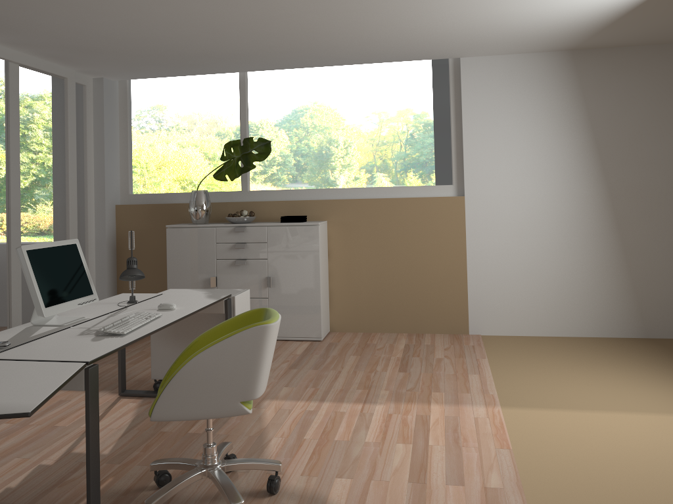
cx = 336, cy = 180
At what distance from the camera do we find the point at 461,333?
5458mm

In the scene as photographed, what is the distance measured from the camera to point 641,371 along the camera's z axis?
4.22 meters

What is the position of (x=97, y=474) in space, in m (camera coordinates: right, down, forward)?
(-0.98, 1.20, 2.36)

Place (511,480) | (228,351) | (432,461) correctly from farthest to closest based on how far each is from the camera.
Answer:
(432,461), (511,480), (228,351)

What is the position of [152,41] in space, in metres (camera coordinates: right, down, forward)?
(-1.49, -1.13, 4.66)

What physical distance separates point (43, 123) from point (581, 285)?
16.7 ft

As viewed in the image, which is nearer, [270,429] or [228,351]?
[228,351]

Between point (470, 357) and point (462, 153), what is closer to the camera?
point (470, 357)

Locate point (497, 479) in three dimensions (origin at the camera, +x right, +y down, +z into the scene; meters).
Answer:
(0.75, 1.39, 2.68)

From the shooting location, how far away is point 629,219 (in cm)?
521

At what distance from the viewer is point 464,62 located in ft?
18.1

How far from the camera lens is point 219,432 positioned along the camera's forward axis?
3303 mm

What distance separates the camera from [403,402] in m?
3.71

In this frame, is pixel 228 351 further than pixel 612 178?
No

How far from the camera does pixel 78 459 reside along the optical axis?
3.00 m

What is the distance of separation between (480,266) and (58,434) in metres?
3.69

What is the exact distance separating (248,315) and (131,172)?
156 inches

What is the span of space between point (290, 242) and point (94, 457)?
314 cm

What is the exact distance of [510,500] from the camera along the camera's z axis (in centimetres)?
250

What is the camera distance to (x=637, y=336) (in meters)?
5.18

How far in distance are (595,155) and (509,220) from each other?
963mm

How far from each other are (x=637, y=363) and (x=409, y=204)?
2.29 metres

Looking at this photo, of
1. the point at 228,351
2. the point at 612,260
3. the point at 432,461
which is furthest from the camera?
the point at 612,260
